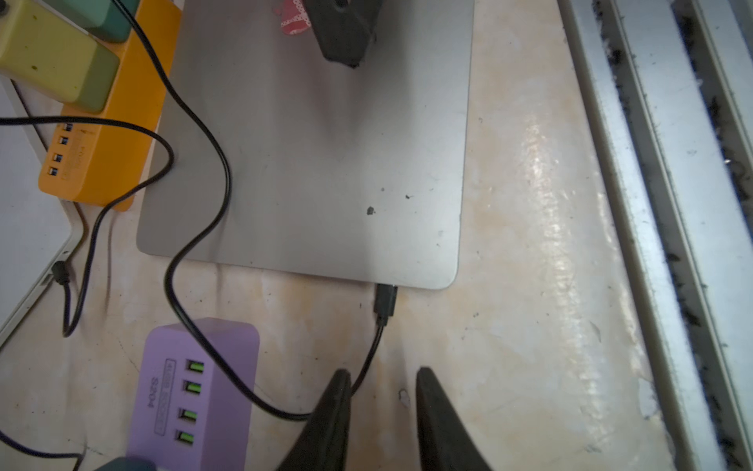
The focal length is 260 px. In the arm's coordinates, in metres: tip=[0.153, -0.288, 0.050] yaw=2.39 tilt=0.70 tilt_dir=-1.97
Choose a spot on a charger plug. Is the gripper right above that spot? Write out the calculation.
Charger plug: pixel (385, 304)
Spot straight below the gripper: (403, 352)
Offset right in the picture ≈ -0.008 m
Offset up in the picture ≈ 0.023 m
Picture right, in the arm's axes = (cos(yaw), sin(yaw)) = (cos(2.39), sin(2.39)) = (-0.731, 0.683)
Picture up, in the arm's axes = (-sin(yaw), cos(yaw)) = (-0.683, -0.731)
Move = offset right · picture right + offset up · picture up = -0.008 · (-0.731, 0.683) + 0.023 · (-0.683, -0.731) = (-0.010, -0.022) m
Goal = tip + move = (0.153, -0.288) + (-0.010, -0.022) = (0.143, -0.310) m
Distance to move = √((-0.010)² + (-0.022)²) = 0.024 m
Lined up (within 0.02 m)? 0.024 ≥ 0.02, so no
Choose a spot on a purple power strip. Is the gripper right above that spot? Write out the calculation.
Purple power strip: pixel (196, 391)
Spot straight below the gripper: (403, 352)
Offset right in the picture ≈ -0.100 m
Offset up in the picture ≈ -0.017 m
Picture right, in the arm's axes = (cos(yaw), sin(yaw)) = (cos(2.39), sin(2.39)) = (-0.731, 0.683)
Picture up, in the arm's axes = (-sin(yaw), cos(yaw)) = (-0.683, -0.731)
Move = offset right · picture right + offset up · picture up = -0.100 · (-0.731, 0.683) + (-0.017) · (-0.683, -0.731) = (0.085, -0.056) m
Goal = tip + move = (0.153, -0.288) + (0.085, -0.056) = (0.238, -0.344) m
Distance to move = √(0.085² + (-0.056)²) = 0.102 m
Lined up (within 0.02 m)? 0.102 ≥ 0.02, so no
